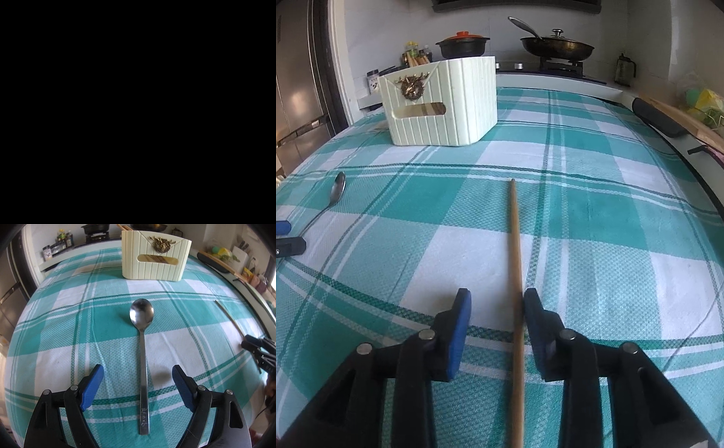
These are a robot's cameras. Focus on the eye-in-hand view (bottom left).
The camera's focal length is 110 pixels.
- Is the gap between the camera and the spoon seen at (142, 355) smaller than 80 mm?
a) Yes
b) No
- b
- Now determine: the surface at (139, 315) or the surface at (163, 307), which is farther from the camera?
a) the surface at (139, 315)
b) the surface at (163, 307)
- b
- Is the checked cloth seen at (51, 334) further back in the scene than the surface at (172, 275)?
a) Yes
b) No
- b
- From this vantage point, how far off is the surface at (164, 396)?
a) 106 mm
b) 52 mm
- a
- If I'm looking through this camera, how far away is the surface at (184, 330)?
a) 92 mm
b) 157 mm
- b
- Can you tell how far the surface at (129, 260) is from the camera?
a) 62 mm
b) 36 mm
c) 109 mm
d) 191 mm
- d
